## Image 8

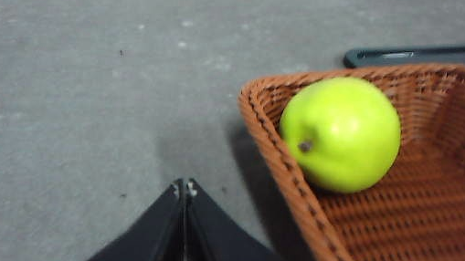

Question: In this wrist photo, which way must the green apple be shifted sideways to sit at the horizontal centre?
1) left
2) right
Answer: 1) left

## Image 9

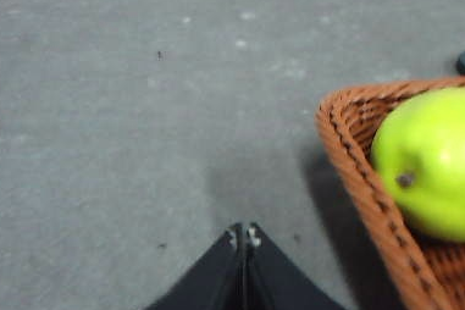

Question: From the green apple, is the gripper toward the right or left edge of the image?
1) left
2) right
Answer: 1) left

